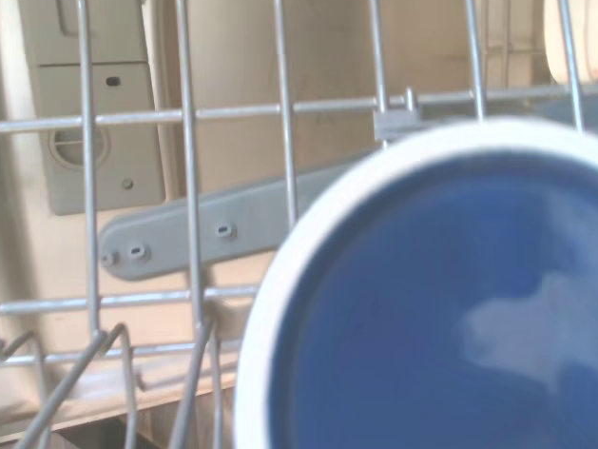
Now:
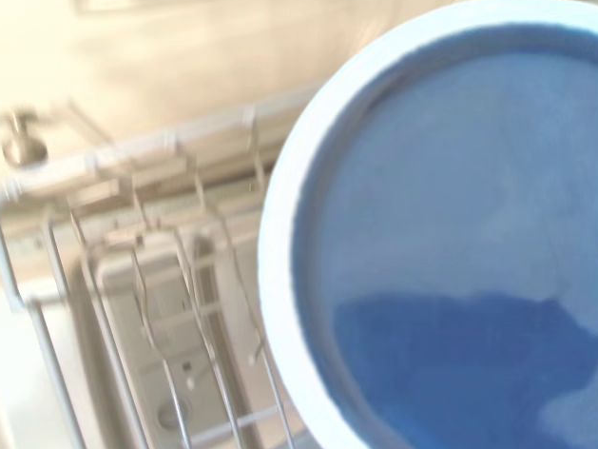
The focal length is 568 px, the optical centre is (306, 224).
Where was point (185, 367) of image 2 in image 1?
[111, 83]
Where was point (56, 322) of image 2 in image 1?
out of view
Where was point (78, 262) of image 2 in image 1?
out of view
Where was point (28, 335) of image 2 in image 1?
out of view
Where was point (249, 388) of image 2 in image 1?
[201, 147]
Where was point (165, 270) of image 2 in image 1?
out of view
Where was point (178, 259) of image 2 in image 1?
out of view
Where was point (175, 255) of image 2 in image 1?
out of view
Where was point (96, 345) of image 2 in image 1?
out of view
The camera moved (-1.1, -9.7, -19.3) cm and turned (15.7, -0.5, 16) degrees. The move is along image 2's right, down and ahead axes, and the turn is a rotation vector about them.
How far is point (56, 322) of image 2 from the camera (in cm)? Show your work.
Match in image 1: out of view, so can't triangulate
Depth by eye ≈ 57.3 cm
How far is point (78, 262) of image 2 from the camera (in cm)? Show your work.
Match in image 1: out of view, so can't triangulate
Depth by eye ≈ 59.2 cm
